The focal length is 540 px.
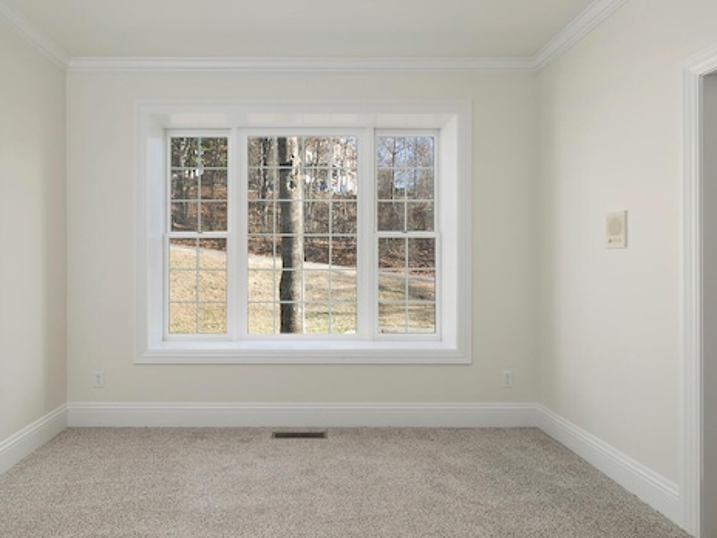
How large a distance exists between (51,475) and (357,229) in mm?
2729

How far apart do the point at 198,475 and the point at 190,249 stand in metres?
1.90

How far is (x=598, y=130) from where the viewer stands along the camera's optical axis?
3.38m

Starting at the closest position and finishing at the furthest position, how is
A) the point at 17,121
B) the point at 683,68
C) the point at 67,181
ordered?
the point at 683,68 → the point at 17,121 → the point at 67,181

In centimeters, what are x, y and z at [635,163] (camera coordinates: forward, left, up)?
(304, -146, 57)

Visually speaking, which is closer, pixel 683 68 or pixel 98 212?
pixel 683 68

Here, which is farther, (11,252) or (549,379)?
(549,379)

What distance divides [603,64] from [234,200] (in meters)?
2.73

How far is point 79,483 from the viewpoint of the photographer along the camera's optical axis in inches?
115

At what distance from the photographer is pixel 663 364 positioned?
2.85 metres

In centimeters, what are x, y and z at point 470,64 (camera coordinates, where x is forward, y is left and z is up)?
(408, -82, 151)

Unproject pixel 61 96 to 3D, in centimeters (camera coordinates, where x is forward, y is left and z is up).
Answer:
(372, 215, 125)

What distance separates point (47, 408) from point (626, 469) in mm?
3609

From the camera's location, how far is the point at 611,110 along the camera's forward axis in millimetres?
3251

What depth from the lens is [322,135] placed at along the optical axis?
4.42 meters

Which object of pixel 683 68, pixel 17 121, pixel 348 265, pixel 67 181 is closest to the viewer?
pixel 683 68

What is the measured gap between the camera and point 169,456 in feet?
11.0

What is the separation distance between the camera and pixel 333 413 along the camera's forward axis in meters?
4.07

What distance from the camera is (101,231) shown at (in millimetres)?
3857

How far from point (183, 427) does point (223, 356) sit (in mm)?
597

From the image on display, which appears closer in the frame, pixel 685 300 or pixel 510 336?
pixel 685 300

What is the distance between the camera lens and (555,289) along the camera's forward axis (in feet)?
12.9

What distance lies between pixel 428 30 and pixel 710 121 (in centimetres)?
171
